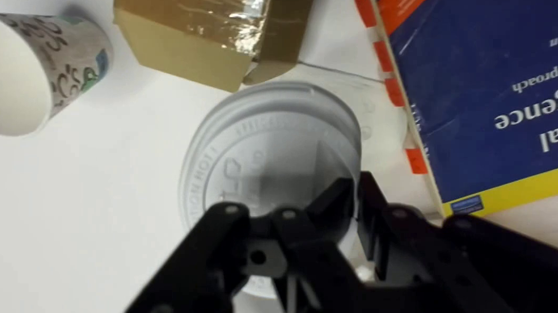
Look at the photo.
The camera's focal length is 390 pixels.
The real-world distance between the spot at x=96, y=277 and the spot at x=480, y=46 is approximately forty-nine centimetres.
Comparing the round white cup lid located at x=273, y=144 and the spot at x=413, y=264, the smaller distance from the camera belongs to the spot at x=413, y=264.
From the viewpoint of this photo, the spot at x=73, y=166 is forty-two centimetres away.
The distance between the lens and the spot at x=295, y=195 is sixteen centimetres.
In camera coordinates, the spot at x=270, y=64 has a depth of thirty centimetres.
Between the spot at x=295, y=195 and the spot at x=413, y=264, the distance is seven centimetres.
